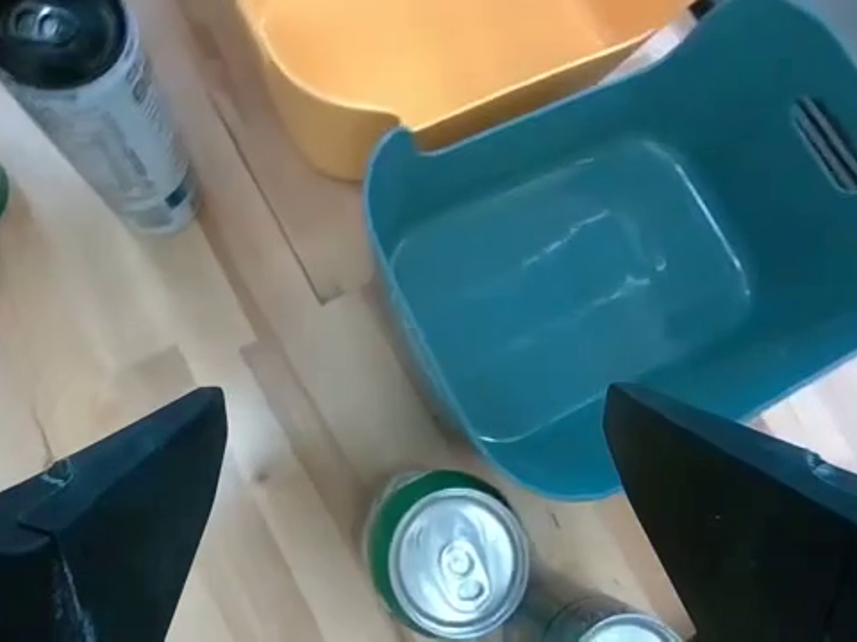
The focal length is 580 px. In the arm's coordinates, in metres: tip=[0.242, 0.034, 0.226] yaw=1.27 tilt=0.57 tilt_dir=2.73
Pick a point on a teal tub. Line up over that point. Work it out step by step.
Teal tub: pixel (591, 268)
Spot straight below the gripper: (368, 433)
Error right in the image ≈ 0.147 m
Error up in the image ≈ 0.106 m
Image right, in the arm's axes = (cos(yaw), sin(yaw)) = (cos(1.27), sin(1.27)) = (0.296, 0.955)
Image up, in the arm's axes = (-sin(yaw), cos(yaw)) = (-0.955, 0.296)
Move = error right × image right + error up × image up = 0.147 × (0.296, 0.955) + 0.106 × (-0.955, 0.296) = (-0.058, 0.172) m
Goal = tip + move = (0.242, 0.034) + (-0.058, 0.172) = (0.184, 0.206) m
Length of the move = √((-0.058)² + 0.172²) = 0.182 m
Lined up already (within 0.02 m)? 0.182 ≥ 0.02, so no
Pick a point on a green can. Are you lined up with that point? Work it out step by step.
Green can: pixel (454, 553)
Spot straight below the gripper: (368, 433)
Error right in the image ≈ 0.027 m
Error up in the image ≈ -0.047 m
Image right, in the arm's axes = (cos(yaw), sin(yaw)) = (cos(1.27), sin(1.27)) = (0.296, 0.955)
Image up, in the arm's axes = (-sin(yaw), cos(yaw)) = (-0.955, 0.296)
Move = error right × image right + error up × image up = 0.027 × (0.296, 0.955) + (-0.047) × (-0.955, 0.296) = (0.053, 0.012) m
Goal = tip + move = (0.242, 0.034) + (0.053, 0.012) = (0.295, 0.046) m
Length of the move = √(0.053² + 0.012²) = 0.054 m
Lined up (within 0.02 m)? 0.054 ≥ 0.02, so no
